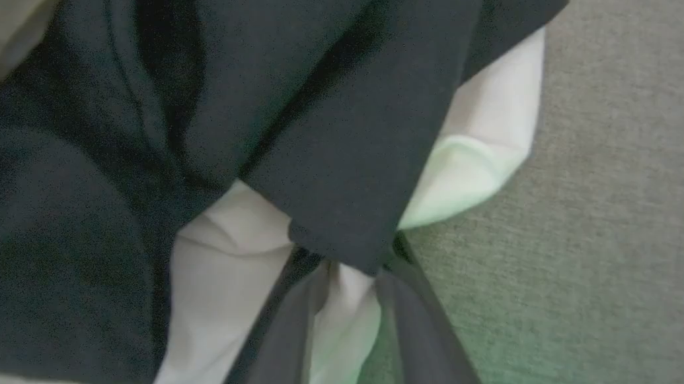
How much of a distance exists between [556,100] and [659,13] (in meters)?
0.064

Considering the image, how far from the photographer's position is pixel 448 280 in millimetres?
94

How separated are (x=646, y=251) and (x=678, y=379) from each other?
3.6 cm

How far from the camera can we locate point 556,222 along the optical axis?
3.79 inches

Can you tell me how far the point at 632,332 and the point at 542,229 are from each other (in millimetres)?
37

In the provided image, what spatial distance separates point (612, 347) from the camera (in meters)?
0.089

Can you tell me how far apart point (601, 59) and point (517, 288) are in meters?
0.087

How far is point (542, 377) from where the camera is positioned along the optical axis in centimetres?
8.9

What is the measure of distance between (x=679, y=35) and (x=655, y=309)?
0.102 metres

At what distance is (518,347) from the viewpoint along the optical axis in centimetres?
9.1

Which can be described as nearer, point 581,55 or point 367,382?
point 367,382

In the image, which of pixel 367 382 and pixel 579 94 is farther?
pixel 579 94

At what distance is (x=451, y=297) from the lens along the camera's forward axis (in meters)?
0.094

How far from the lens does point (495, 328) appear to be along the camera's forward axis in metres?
0.092

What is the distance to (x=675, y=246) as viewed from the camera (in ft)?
0.305

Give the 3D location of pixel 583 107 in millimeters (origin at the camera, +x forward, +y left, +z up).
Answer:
(104, -81, 28)

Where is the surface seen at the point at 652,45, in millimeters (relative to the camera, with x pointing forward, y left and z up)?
(109, -114, 54)

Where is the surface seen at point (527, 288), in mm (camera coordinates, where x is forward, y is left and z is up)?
(93, -53, -28)

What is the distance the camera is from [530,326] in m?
0.091
